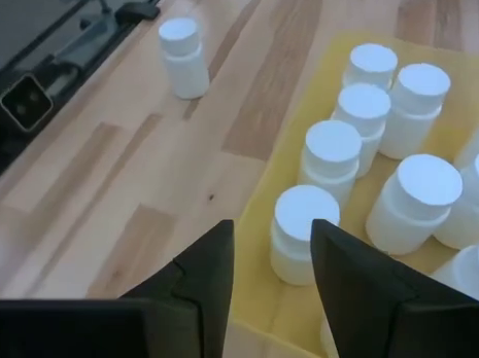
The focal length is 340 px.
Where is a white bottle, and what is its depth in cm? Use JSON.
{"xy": [181, 44], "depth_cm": 29.9}
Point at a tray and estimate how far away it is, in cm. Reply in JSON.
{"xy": [277, 308], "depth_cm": 22.4}
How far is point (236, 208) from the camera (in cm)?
27.2
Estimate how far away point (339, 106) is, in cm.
23.0
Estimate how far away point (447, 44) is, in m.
0.375
